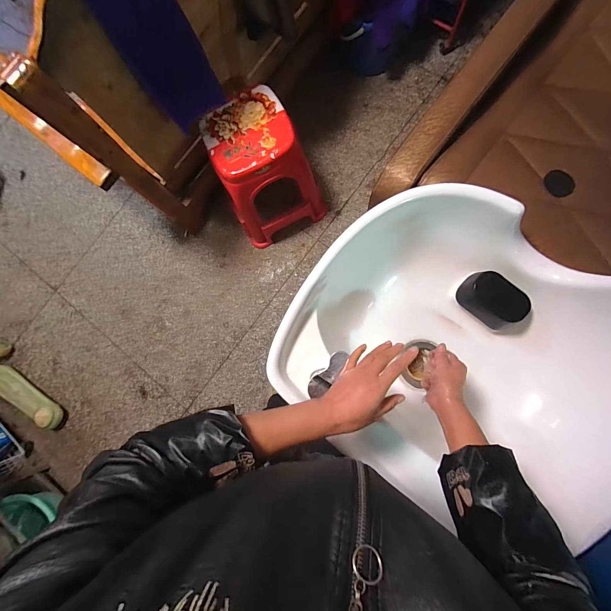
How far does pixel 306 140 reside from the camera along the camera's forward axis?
1.38 metres

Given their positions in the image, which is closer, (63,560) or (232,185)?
(63,560)

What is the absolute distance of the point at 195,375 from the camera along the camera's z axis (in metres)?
1.32

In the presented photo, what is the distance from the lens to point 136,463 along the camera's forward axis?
0.27 meters

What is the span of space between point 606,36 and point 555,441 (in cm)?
108.9

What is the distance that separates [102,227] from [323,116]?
1216 millimetres

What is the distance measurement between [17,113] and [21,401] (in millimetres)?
1195

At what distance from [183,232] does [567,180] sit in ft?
4.43

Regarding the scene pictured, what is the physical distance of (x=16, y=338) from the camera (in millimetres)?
1456

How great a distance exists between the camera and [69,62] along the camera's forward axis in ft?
1.93

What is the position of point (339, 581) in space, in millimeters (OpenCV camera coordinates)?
(22, 181, 193)

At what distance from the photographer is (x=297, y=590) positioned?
0.18 metres

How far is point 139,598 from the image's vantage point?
0.15m

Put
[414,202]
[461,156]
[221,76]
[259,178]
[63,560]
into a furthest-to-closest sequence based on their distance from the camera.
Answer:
[221,76] > [259,178] > [461,156] > [414,202] > [63,560]

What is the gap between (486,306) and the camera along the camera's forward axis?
0.58 meters

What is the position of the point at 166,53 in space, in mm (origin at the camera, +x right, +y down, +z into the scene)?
(-334, -606, 709)

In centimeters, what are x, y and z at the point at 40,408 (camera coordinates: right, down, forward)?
(-118.4, 45.9, 132.0)

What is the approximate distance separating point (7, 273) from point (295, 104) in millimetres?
1685

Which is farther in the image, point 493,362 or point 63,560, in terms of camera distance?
point 493,362

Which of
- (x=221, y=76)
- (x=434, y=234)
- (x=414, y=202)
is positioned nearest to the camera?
(x=414, y=202)

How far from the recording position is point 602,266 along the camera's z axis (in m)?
0.56

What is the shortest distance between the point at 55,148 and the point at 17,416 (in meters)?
1.23

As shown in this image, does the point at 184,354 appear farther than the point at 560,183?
Yes
